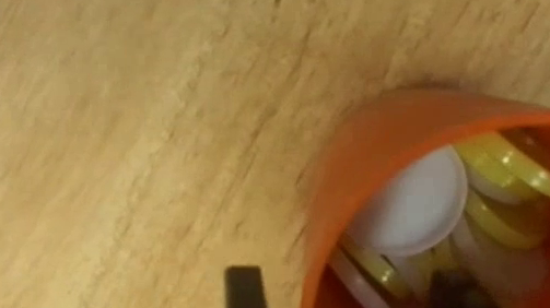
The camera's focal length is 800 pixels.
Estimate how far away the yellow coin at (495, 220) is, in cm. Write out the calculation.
True size ~ 1.9 cm
Edges: (467, 217), (548, 227)
Size in the image = sqrt((548 - 467)**2 + (227 - 217)**2) = 82 px
Distance = focal length * true size / size in the image = 800 * 1.9 / 82 = 18.5 cm
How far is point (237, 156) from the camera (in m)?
0.220
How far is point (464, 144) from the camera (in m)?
0.178
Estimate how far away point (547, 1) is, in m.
0.203
